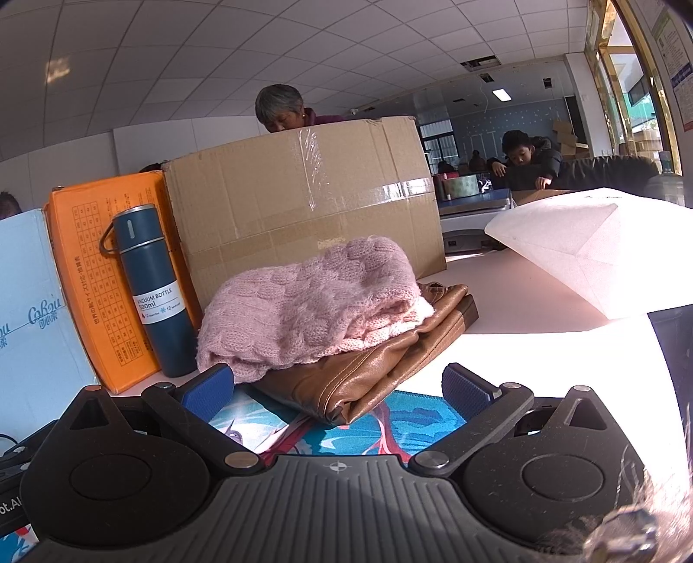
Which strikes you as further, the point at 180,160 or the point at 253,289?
the point at 180,160

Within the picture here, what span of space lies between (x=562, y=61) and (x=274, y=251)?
560.4 cm

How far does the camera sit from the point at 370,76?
3877mm

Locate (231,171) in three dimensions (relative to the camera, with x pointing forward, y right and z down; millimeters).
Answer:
(417, -146, -163)

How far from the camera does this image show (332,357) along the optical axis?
0.846 ft

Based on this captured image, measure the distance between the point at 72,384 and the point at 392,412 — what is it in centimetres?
40.6

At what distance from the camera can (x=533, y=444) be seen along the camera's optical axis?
0.056 m

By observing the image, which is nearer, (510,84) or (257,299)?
(257,299)

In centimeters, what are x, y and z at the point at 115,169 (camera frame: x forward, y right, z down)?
(314.1, -273.6, -146.8)

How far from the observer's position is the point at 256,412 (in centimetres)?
26.6

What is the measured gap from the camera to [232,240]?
1.410 feet

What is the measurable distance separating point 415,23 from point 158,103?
300.6 cm

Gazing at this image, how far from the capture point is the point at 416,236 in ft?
1.702

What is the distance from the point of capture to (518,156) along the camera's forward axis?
140.0 centimetres

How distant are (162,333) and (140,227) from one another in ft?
0.442

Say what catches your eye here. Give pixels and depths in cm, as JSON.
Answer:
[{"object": "brown cardboard box", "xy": [302, 195], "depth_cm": 45.2}, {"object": "dark blue vacuum bottle", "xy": [152, 295], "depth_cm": 35.2}, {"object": "printed mat", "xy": [416, 422], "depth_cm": 20.6}, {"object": "orange box", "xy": [100, 277], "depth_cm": 34.6}, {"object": "folded brown leather garment", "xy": [381, 368], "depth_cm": 24.3}, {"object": "folded pink knit sweater", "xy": [312, 303], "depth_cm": 28.9}]

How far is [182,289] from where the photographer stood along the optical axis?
44.3cm
